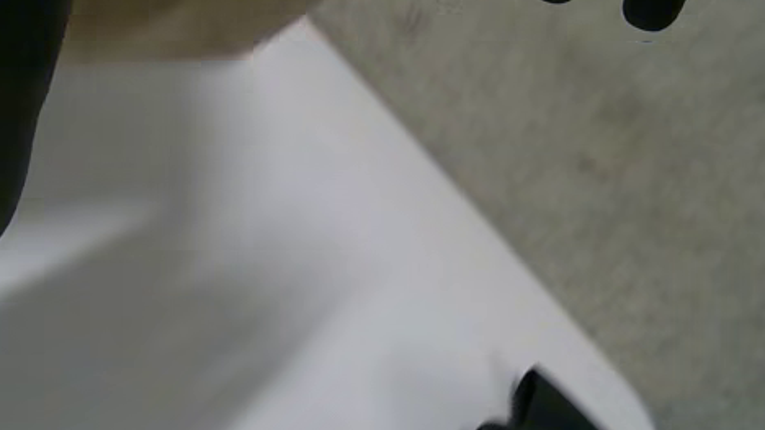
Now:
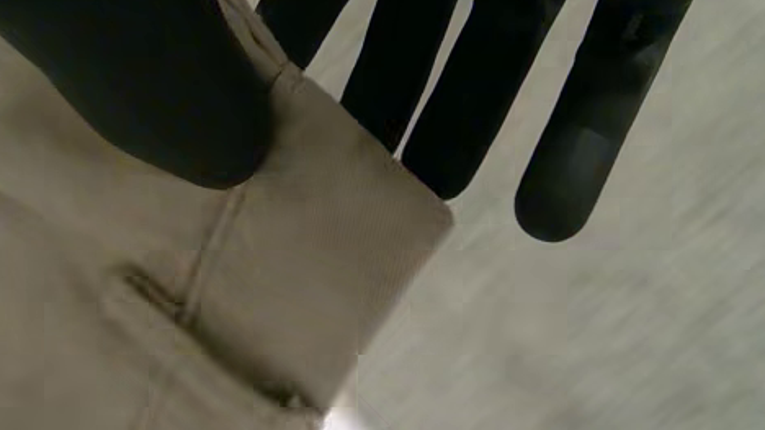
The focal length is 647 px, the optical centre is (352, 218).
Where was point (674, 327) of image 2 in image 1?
[752, 3]
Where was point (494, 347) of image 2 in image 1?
[549, 42]
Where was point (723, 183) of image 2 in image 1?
out of view
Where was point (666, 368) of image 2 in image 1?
[737, 50]
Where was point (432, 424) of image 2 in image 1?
[484, 126]
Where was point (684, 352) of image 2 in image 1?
[760, 30]
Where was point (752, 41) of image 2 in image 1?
out of view
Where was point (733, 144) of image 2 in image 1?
out of view
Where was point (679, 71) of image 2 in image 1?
out of view
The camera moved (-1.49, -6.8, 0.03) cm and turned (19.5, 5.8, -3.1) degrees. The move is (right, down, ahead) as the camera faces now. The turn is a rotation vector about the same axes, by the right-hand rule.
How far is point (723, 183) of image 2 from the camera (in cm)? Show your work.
In image 1: out of view, so can't triangulate
Estimated depth ~ 55.7 cm
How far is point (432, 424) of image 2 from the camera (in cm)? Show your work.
In image 1: (484, 126)
Lens distortion: small
With the camera's turn undone = (484, 126) rotated by (-19.5, -5.8, 3.1) degrees = (416, 354)
Disparity in y = 354 - 424 = -70 px
Pixels from centre = 354 - 218 = 136 px
Depth = (focal length * move down - pixels from centre * move ahead) / disparity = (647 * (-6.8) - 136 * 0.03) / (-70) = (-4399.6 - 4.08) / (-70) = -4403.68 / (-70) = 62.9 cm
